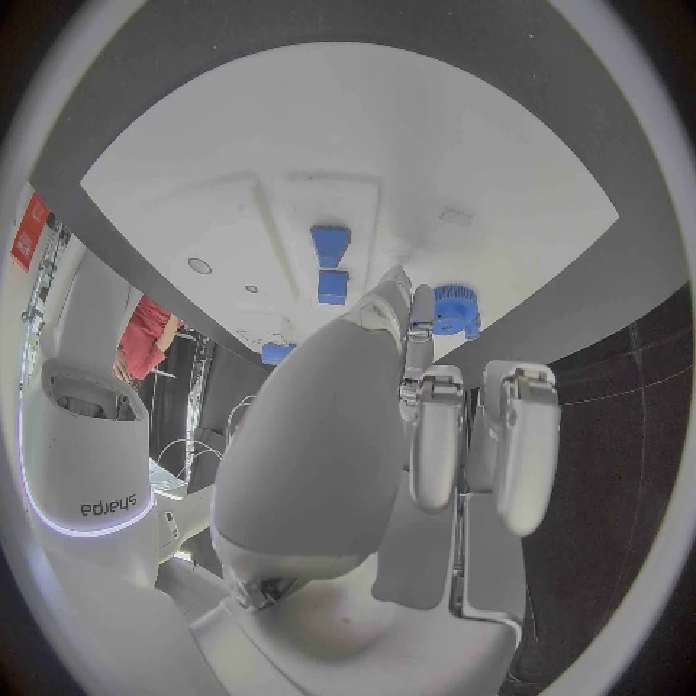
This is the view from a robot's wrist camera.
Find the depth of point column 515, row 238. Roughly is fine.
About 10 centimeters.
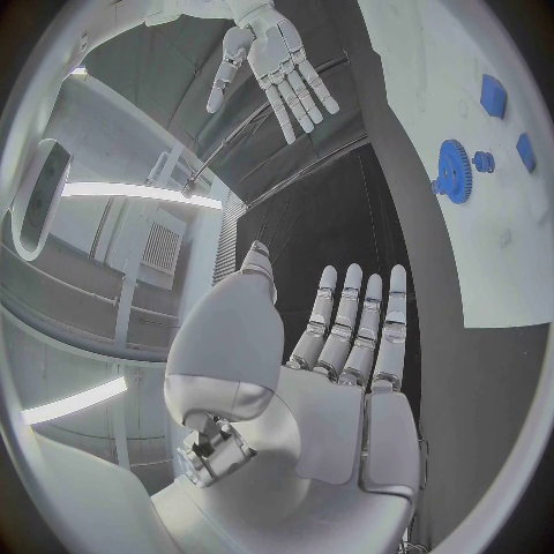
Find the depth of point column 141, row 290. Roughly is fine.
About 147 centimeters.
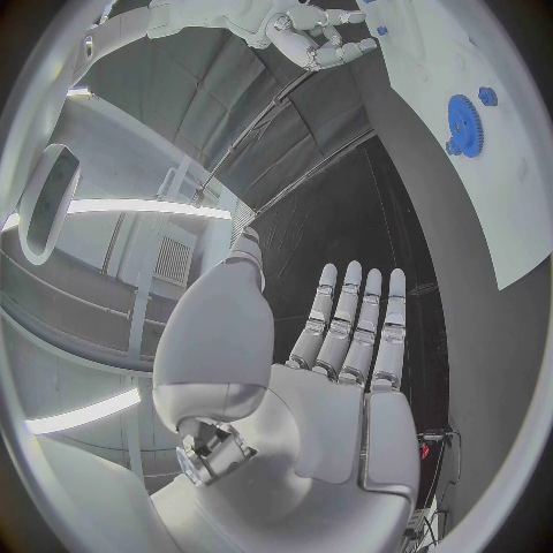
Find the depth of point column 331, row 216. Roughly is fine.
About 87 centimeters.
